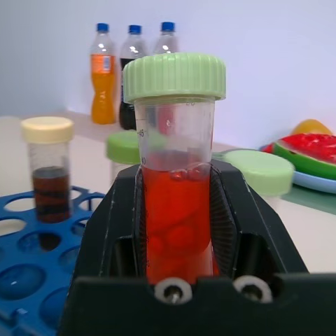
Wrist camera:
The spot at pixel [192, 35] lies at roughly 609mm from the camera.
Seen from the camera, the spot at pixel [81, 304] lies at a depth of 54mm.
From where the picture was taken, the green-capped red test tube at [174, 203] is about 89mm away.
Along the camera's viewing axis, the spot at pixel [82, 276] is 63mm out.
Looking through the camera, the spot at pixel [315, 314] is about 52mm away.
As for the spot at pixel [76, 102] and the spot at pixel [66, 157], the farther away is the spot at pixel [76, 102].
